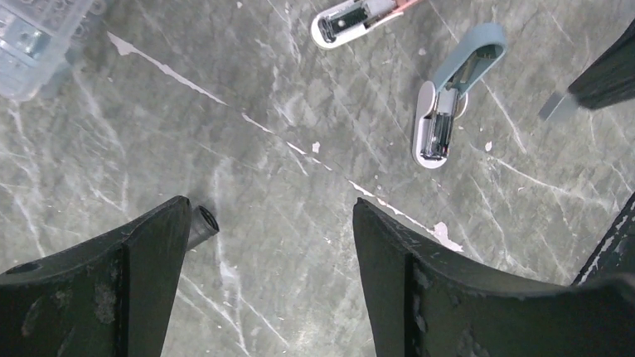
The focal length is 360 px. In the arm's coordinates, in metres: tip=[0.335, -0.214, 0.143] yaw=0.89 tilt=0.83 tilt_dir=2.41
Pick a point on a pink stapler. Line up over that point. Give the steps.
Pink stapler: at (348, 20)
Spot straight below the gripper: (268, 174)
Gap right in the picture ≈ 0.058 m
Gap up in the picture ≈ 0.114 m
Picture right, in the arm's axes = (cos(yaw), sin(yaw)) = (cos(0.89), sin(0.89)) = (0.629, 0.777)
Picture up, in the arm's axes = (-sin(yaw), cos(yaw)) = (-0.777, 0.629)
Move = gap right × picture right + gap up × picture up = 0.058 × (0.629, 0.777) + 0.114 × (-0.777, 0.629) = (-0.052, 0.117) m
New position = tip + move = (0.335, -0.214) + (-0.052, 0.117) = (0.283, -0.097) m
Distance to move = √((-0.052)² + 0.117²) = 0.128 m
Lined up before the move (within 0.02 m)? 0.128 ≥ 0.02, so no
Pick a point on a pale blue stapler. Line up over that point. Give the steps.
Pale blue stapler: at (477, 53)
Spot straight below the gripper: (268, 174)
Gap right in the picture ≈ 0.132 m
Gap up in the picture ≈ 0.082 m
Picture right, in the arm's axes = (cos(yaw), sin(yaw)) = (cos(0.89), sin(0.89)) = (0.629, 0.777)
Picture up, in the arm's axes = (-sin(yaw), cos(yaw)) = (-0.777, 0.629)
Move = gap right × picture right + gap up × picture up = 0.132 × (0.629, 0.777) + 0.082 × (-0.777, 0.629) = (0.019, 0.154) m
New position = tip + move = (0.335, -0.214) + (0.019, 0.154) = (0.354, -0.060) m
Distance to move = √(0.019² + 0.154²) = 0.155 m
Lined up before the move (within 0.02 m)? 0.155 ≥ 0.02, so no
